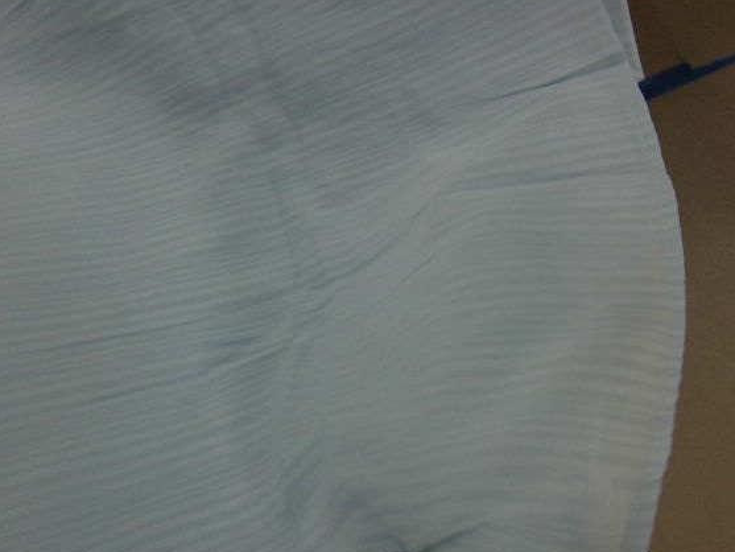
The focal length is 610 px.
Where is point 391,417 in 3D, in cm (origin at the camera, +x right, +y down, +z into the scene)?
(0.8, 5.1, 22.0)

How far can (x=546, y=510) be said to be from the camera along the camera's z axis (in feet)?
0.594

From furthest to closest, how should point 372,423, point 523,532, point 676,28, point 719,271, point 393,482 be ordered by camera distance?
point 719,271, point 676,28, point 372,423, point 393,482, point 523,532

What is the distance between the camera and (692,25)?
0.897 feet

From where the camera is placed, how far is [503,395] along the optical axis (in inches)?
8.24

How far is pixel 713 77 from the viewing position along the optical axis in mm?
278

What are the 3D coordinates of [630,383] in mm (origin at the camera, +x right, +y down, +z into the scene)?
(90, 37, 212)

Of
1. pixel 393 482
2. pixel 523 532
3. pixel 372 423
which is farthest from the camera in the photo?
pixel 372 423

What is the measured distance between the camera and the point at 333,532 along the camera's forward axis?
0.208m

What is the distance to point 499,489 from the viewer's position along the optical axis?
186 millimetres

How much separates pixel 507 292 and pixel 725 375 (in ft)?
0.566

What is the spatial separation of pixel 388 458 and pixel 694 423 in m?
0.216

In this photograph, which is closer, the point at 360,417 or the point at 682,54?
the point at 360,417

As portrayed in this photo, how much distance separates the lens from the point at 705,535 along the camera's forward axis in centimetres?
36.1

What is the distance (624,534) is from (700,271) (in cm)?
17.0

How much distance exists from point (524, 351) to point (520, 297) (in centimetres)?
2.1

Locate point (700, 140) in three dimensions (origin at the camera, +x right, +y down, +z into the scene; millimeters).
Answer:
(156, -64, 288)

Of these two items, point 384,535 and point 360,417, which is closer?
point 384,535

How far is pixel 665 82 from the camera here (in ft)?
0.925

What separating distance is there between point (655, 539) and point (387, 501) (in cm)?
25.0

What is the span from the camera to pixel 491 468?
0.190 m

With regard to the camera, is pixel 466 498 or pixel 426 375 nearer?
pixel 466 498
